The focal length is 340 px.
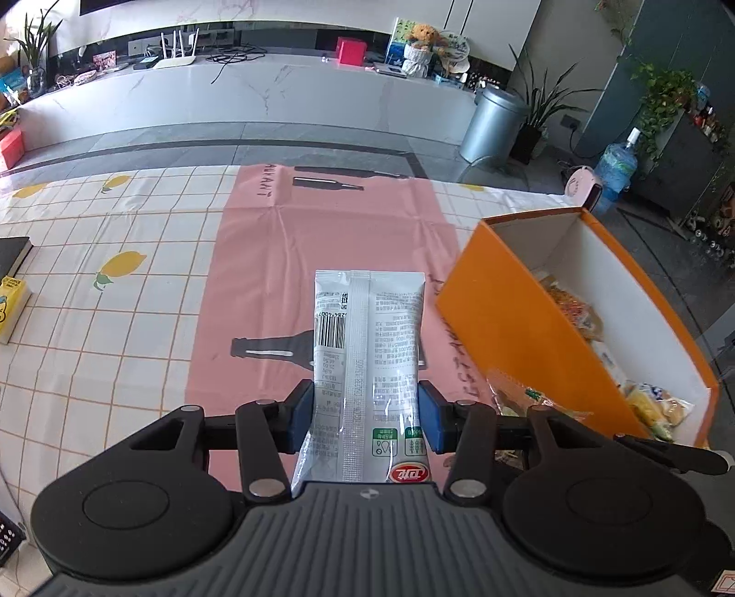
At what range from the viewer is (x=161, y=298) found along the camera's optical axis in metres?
0.293

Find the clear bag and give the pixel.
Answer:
[514,399]

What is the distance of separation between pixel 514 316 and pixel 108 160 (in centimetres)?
161.0

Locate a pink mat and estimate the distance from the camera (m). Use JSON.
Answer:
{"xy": [331, 229], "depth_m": 0.394}

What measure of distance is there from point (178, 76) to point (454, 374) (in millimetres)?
1652

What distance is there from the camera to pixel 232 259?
0.338m

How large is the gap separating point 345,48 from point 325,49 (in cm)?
16.9

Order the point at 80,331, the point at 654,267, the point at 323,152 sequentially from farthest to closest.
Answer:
the point at 654,267 → the point at 323,152 → the point at 80,331

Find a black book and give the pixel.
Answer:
(14, 256)

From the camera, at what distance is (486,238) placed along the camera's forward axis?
0.889 ft

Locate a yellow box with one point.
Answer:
(11,307)

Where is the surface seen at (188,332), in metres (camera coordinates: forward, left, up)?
(0.279, 0.163, -0.022)

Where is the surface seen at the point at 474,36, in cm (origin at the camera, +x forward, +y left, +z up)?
(134.9, -57.3, 146.1)

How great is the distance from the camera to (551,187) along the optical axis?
1.680m

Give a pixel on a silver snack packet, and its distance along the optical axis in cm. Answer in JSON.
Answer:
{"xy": [367, 331], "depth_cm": 16.3}

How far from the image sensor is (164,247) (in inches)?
12.97

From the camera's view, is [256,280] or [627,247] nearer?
[256,280]

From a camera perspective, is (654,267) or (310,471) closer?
(310,471)

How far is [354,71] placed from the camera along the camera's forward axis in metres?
1.292

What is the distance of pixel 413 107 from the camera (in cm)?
147.3

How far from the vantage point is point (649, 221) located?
6.540ft

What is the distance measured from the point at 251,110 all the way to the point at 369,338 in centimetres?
160.5
